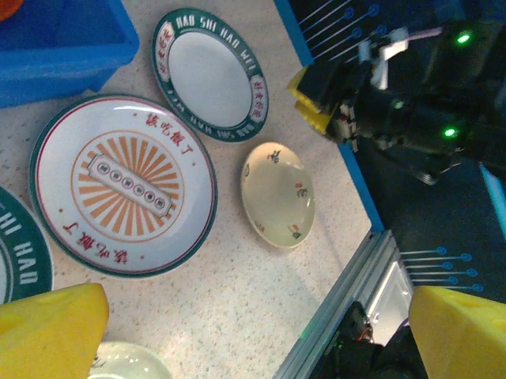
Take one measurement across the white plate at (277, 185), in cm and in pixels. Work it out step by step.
Real size: about 15.1 cm
Opposite edges: (265, 143), (291, 247)
Apparent size = sqrt((291 - 265)^2 + (247 - 143)^2) = 107 px
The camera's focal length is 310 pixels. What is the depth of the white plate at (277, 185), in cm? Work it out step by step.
Depth = focal length * real size / apparent size = 310 * 15.1 / 107 = 43.7 cm
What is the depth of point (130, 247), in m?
0.287
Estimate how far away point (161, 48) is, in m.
0.354
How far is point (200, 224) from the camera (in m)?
0.336
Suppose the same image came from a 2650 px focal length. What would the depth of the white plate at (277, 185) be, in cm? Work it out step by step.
Depth = focal length * real size / apparent size = 2650 * 15.1 / 107 = 374.0 cm
